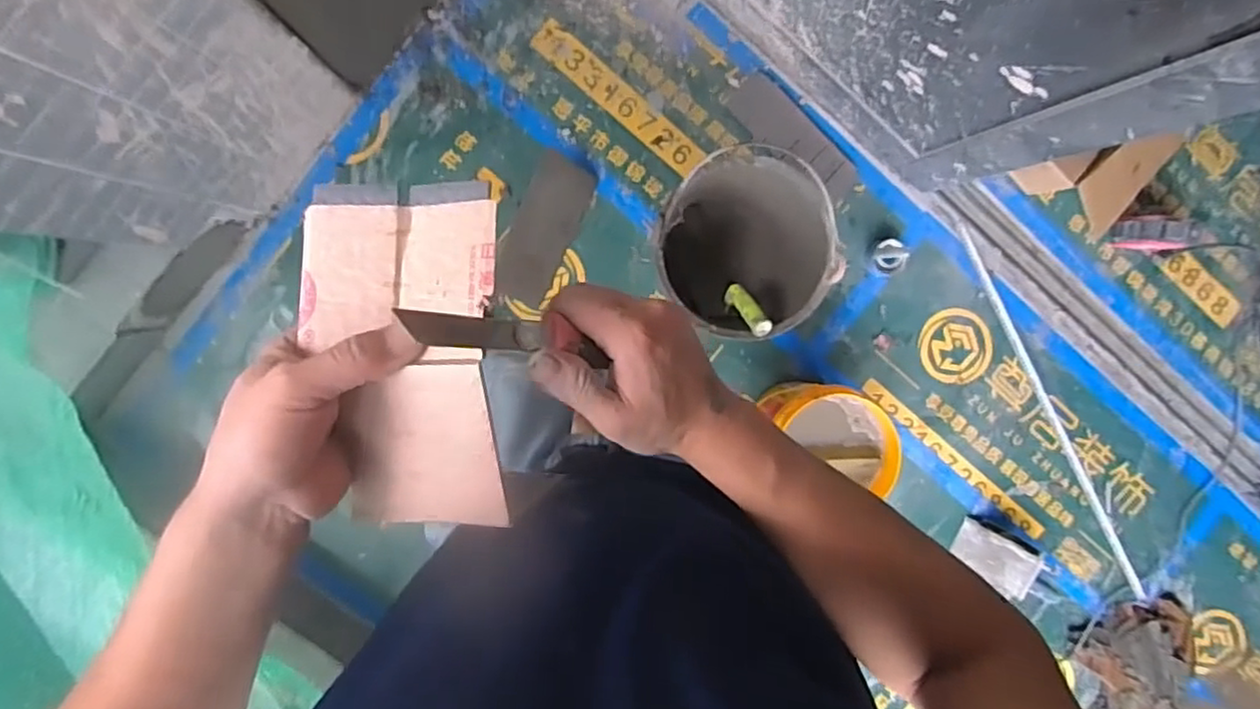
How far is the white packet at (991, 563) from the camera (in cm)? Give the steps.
Opposite edges: (957, 531), (1033, 584)
Real size ≈ 20.1 cm
Size in pixels = √((1033 − 957)² + (584 − 531)²) = 93 px
Focal length ≈ 690 px
Distance = focal length × real size ÷ size in pixels = 690 × 20.1 ÷ 93 = 149.1 cm
